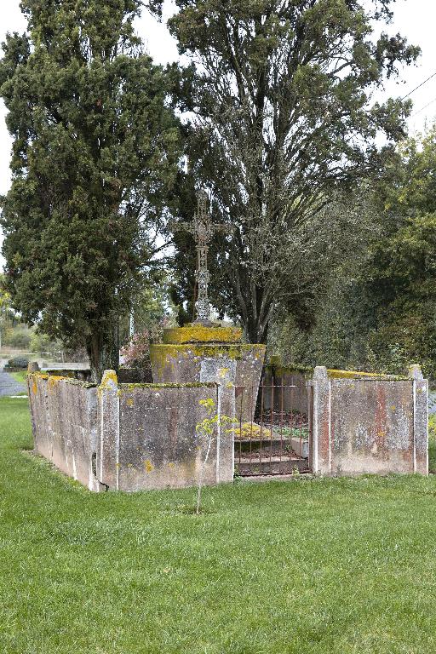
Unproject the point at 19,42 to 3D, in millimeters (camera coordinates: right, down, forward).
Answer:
(-5105, -7313, 16422)

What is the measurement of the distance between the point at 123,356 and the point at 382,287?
37.7 feet

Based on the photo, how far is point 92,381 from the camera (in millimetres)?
16641

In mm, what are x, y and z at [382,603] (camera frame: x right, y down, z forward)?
(1304, 2187, 5062)

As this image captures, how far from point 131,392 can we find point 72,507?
183cm

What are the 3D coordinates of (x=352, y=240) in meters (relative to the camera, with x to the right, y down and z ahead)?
(3.60, -2.32, 17.17)

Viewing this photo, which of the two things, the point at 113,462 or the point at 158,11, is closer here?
the point at 113,462

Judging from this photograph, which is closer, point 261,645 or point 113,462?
point 261,645

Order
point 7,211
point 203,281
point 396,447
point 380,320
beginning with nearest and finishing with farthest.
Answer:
1. point 396,447
2. point 203,281
3. point 7,211
4. point 380,320

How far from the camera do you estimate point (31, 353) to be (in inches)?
2768

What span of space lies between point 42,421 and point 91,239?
14.9 ft

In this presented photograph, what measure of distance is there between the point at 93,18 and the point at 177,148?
12.3 ft

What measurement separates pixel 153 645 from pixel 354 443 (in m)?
6.53

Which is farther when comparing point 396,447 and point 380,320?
point 380,320

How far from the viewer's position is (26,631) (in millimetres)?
4543

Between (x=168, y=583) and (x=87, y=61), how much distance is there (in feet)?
47.3

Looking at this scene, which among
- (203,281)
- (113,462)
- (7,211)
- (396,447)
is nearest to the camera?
(113,462)

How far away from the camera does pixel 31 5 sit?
639 inches

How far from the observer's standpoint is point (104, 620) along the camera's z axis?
4746 millimetres

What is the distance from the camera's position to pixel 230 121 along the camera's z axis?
17.5 metres

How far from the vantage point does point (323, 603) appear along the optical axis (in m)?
5.05

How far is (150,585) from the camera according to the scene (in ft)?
17.6

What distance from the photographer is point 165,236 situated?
55.7 ft
